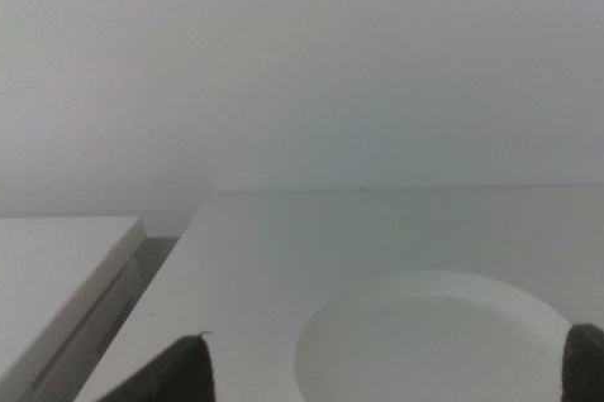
What's the left-right separation from the fingertips to the white bowl seen at <433, 354>? Reply in plain English. Answer: 3.8 centimeters right, more or less.
Along the tool's pointing axis, how far past the tip is the white bowl seen at <433, 354>? Reply in plain English. Answer: 22.3 centimeters in the pointing direction.
